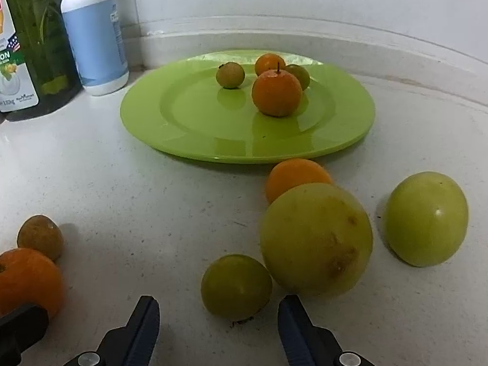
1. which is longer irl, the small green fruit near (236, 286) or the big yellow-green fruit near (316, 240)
the big yellow-green fruit
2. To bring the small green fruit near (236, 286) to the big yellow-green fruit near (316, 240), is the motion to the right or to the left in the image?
right
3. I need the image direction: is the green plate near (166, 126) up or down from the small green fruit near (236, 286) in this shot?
up
